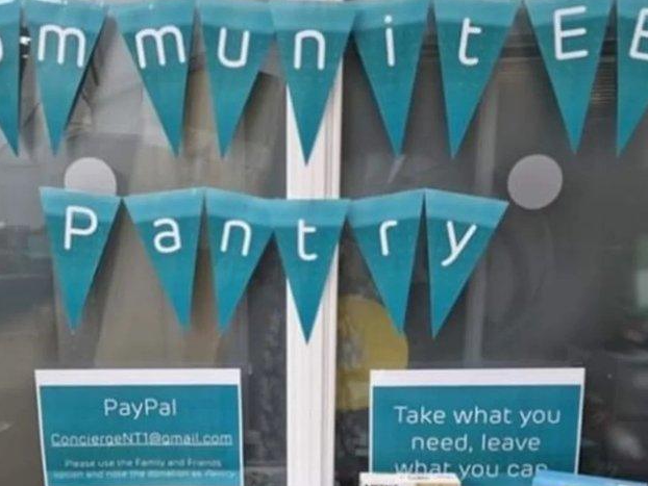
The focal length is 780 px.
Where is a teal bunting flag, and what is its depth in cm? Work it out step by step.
Pixel: (455, 244)
Edge pixels: (432, 334), (468, 195)
Span in pixels = sqrt((468 - 432)**2 + (334 - 195)**2) = 144 px
Actual span ~ 19.7 cm
Depth = focal length * actual span / span in pixels = 780 * 19.7 / 144 = 106.7 cm
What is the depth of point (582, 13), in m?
1.012
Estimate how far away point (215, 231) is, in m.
1.075
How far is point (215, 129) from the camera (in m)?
1.072
